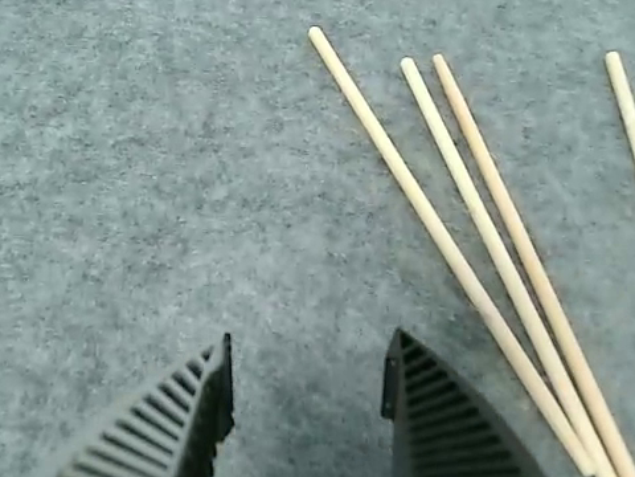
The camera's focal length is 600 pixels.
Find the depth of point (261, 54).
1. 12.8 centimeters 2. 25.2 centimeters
2
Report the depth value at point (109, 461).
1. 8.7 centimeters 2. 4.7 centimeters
1
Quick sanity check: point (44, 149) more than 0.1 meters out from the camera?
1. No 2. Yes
2
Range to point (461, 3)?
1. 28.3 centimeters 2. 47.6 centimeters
1
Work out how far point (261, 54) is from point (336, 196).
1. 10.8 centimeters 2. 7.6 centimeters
2
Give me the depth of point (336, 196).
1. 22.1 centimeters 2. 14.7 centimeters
1
